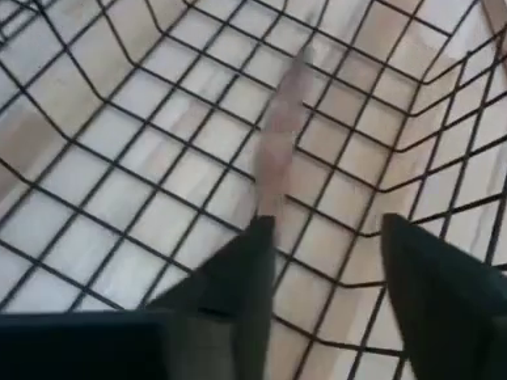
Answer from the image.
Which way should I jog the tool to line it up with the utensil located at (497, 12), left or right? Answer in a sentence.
With respect to the fingers, the utensil located at (497, 12) is located on the right.

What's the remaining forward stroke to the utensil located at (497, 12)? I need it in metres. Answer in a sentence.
The axial distance from the jaws to the utensil located at (497, 12) is 0.243 m.

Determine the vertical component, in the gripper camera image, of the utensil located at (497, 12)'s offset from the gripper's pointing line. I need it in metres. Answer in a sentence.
In the eye-in-hand camera, the up/down gap between the gripper's aim and the utensil located at (497, 12) is 0.053 m up.

